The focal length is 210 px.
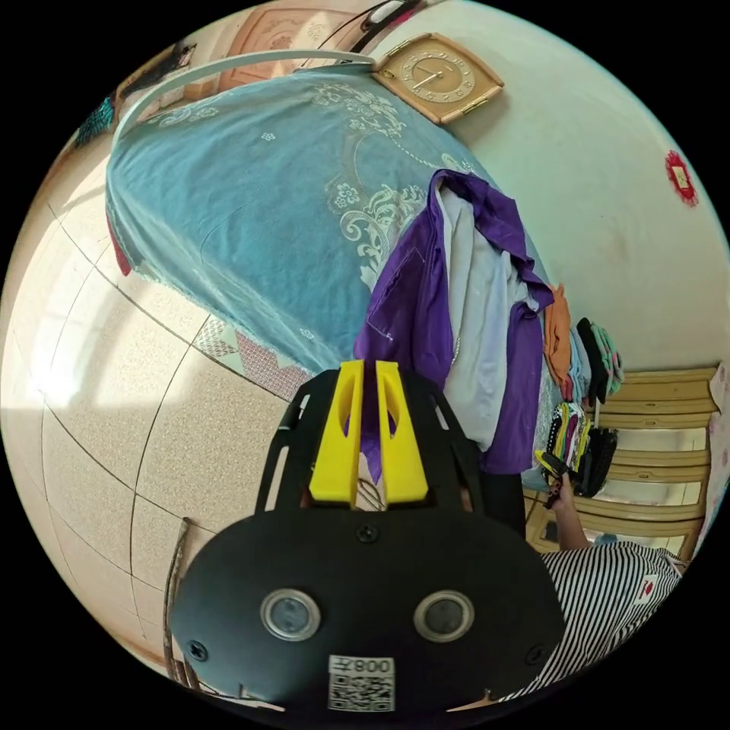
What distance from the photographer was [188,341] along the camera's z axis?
0.591 metres

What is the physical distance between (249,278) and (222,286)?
0.084 m

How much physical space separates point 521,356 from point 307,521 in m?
0.668

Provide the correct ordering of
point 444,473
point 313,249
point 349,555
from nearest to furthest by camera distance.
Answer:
point 349,555 → point 444,473 → point 313,249

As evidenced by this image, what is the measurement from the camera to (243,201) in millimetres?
190

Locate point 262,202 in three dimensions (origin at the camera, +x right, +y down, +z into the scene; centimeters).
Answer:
(-13.5, -21.6, 20.2)

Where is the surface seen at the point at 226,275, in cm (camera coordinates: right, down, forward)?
(-18.5, -12.5, 22.6)

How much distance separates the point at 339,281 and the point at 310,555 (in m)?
0.270

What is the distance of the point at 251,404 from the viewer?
27.84 inches

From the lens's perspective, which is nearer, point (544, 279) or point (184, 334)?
point (184, 334)

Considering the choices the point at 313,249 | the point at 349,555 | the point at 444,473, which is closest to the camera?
the point at 349,555

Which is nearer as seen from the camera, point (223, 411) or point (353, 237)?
point (353, 237)

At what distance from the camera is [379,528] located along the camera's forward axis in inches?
1.90

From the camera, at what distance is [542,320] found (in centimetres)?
71.3

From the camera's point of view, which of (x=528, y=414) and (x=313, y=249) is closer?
(x=313, y=249)

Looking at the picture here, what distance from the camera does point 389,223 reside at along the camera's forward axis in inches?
11.78

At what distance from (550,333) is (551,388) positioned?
0.857 ft

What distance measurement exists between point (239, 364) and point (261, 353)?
0.094 metres

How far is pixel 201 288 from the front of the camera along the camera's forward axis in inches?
12.84

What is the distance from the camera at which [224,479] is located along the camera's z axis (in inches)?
25.47

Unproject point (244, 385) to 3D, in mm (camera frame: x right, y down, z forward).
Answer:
(-445, 49, 695)

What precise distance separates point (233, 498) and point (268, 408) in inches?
16.02

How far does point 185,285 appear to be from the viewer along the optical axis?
0.320 meters
